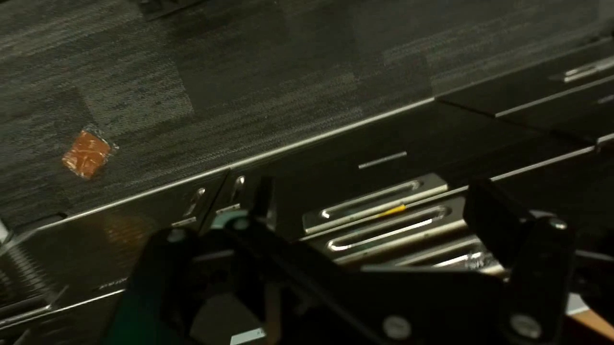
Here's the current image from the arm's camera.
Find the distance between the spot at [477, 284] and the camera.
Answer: Around 9.1 cm.
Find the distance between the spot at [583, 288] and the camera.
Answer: Around 11.5 cm.
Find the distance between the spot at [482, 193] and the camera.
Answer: Around 14.8 cm.
